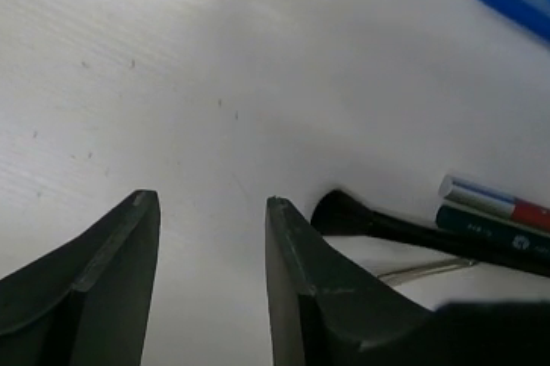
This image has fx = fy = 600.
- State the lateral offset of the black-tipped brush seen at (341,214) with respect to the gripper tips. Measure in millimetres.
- About 67 millimetres to the right, I think.
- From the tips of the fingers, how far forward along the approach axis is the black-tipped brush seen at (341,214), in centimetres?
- Close to 10.0 centimetres.
